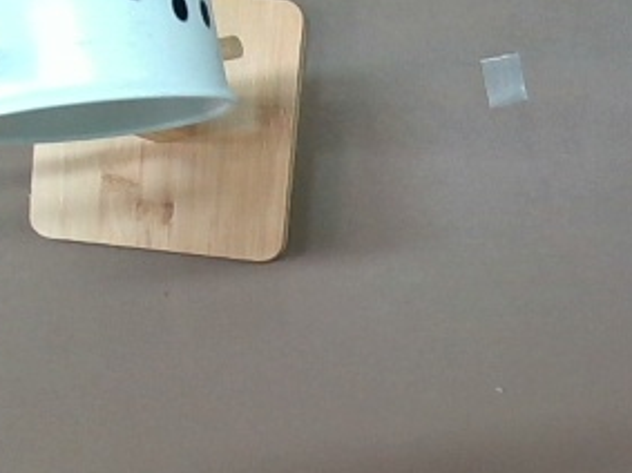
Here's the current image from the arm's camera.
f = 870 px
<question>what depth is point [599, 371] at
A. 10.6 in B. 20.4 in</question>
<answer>B. 20.4 in</answer>
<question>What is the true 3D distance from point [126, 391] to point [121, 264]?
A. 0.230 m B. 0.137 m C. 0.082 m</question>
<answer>C. 0.082 m</answer>
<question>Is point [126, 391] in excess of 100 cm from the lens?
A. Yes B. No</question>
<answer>B. No</answer>
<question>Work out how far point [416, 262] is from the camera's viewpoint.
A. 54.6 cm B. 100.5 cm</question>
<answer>A. 54.6 cm</answer>
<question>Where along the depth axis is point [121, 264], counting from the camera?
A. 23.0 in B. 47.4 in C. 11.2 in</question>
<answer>A. 23.0 in</answer>
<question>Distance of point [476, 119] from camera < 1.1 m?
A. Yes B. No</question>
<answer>A. Yes</answer>
